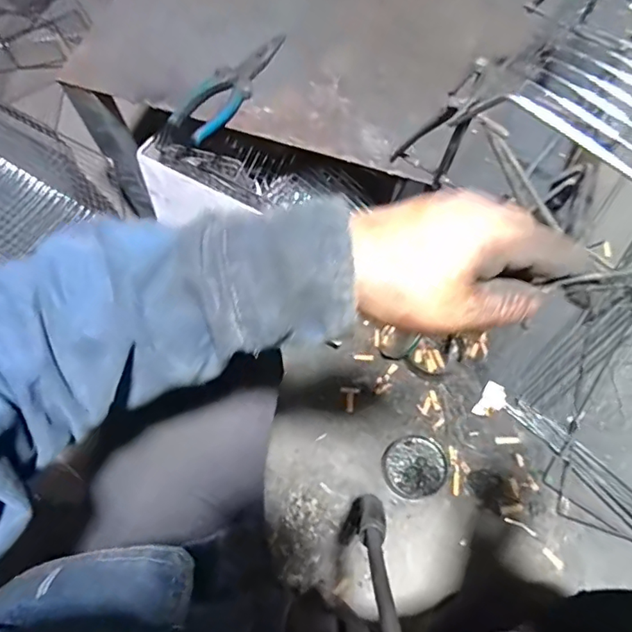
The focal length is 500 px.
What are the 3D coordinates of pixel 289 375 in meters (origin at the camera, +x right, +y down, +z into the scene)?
(-0.045, 0.100, 0.846)

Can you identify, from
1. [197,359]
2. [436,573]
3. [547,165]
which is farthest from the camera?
[436,573]

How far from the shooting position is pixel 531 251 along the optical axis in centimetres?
23.7

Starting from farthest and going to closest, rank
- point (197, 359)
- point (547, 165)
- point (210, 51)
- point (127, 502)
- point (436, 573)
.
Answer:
1. point (436, 573)
2. point (210, 51)
3. point (547, 165)
4. point (127, 502)
5. point (197, 359)

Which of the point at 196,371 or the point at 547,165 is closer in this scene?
the point at 196,371

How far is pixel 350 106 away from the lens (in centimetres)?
61.0

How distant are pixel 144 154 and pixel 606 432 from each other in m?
0.824

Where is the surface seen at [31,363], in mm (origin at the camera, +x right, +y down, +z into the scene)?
(-127, 21, 221)

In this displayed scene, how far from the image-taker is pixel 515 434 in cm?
82.6

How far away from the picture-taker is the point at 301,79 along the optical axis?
61.4cm

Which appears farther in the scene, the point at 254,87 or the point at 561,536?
the point at 561,536

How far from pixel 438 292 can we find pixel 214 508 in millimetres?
287

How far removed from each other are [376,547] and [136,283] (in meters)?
0.384

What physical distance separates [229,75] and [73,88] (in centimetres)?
19.4

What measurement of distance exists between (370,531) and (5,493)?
38.5cm

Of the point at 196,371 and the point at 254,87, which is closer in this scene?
the point at 196,371

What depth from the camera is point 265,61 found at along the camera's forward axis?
2.013 ft

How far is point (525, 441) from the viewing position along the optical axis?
824mm

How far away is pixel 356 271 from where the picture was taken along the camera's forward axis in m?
0.230

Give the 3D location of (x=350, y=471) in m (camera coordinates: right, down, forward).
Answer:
(0.057, 0.254, 0.818)

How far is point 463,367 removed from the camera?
0.855 meters

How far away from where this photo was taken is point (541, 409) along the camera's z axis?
0.840 meters

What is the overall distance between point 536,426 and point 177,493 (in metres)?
0.641
